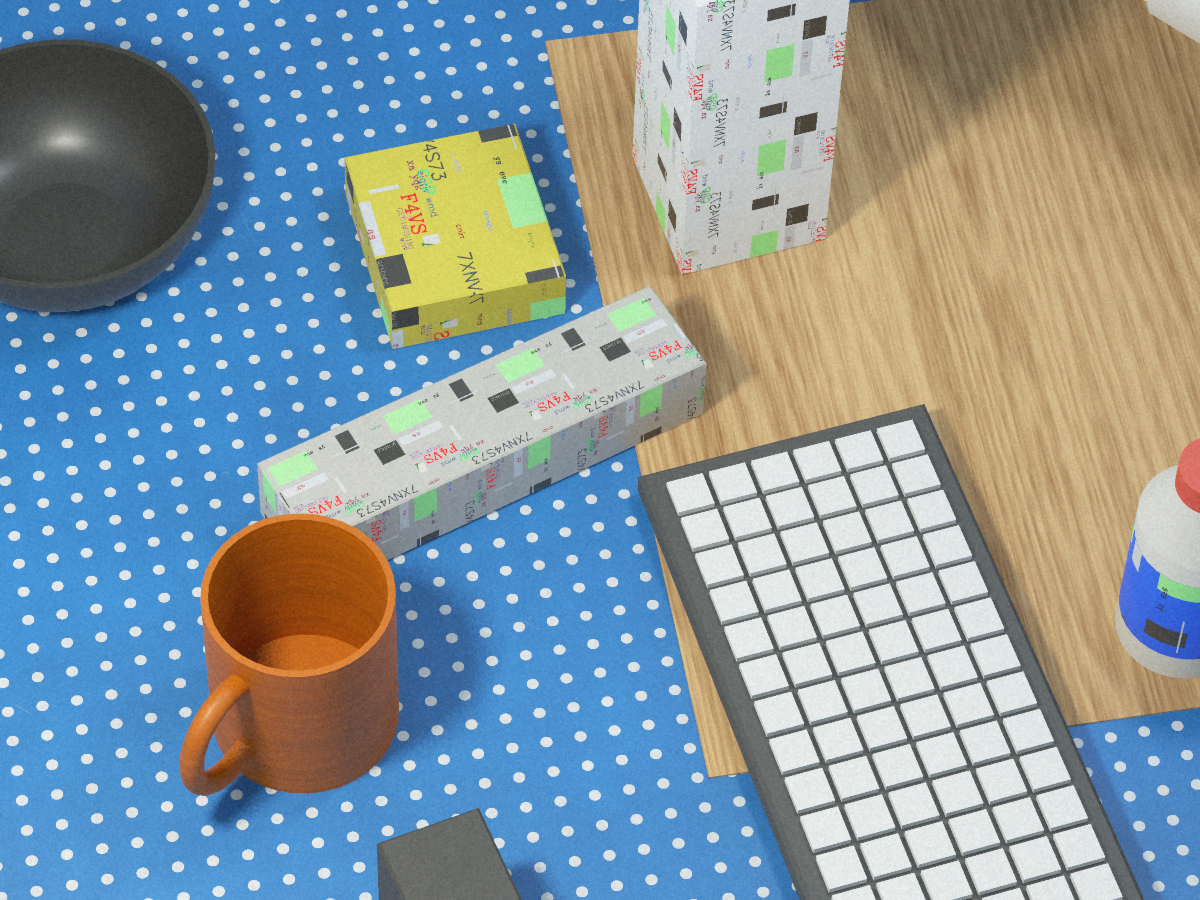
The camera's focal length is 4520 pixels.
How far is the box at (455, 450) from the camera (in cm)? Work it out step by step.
Actual size ~ 18.1 cm
Endpoints: (315, 514), (692, 344)
Size in the image = sqrt((692 - 315)**2 + (514 - 344)**2) = 414 px
Distance = focal length * actual size / size in the image = 4520 * 18.1 / 414 = 197.6 cm
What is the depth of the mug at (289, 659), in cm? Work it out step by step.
Actual size ~ 11.7 cm
Endpoints: (289, 514), (289, 792)
Size in the image = 792 - 514 = 278 px
Distance = focal length * actual size / size in the image = 4520 * 11.7 / 278 = 190.2 cm
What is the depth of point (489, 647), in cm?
188.8
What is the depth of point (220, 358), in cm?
197.0
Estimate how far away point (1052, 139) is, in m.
2.049
